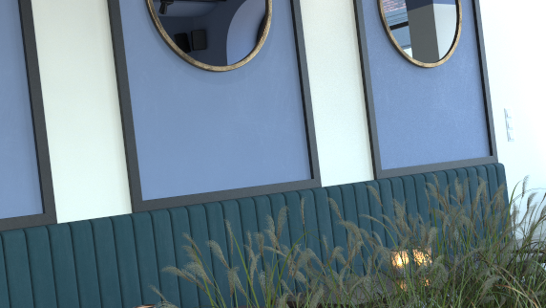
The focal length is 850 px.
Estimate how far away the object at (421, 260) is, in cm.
366.4
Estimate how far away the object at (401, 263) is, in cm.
367.1
